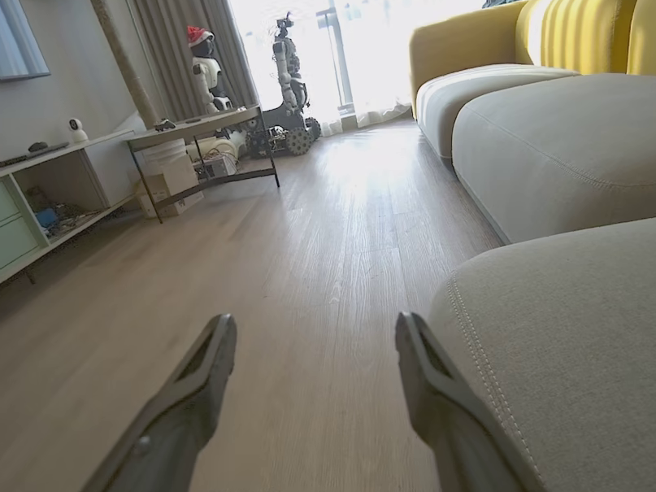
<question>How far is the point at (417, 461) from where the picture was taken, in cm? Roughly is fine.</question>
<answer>~64 centimetres</answer>
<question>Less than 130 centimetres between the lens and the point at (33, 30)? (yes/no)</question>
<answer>No</answer>
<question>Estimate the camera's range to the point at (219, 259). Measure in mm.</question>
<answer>~1635 millimetres</answer>
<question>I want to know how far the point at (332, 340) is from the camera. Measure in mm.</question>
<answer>~981 millimetres</answer>
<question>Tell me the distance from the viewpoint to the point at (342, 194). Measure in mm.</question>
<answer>~2082 millimetres</answer>
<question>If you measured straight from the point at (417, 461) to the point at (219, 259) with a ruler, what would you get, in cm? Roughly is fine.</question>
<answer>~119 centimetres</answer>
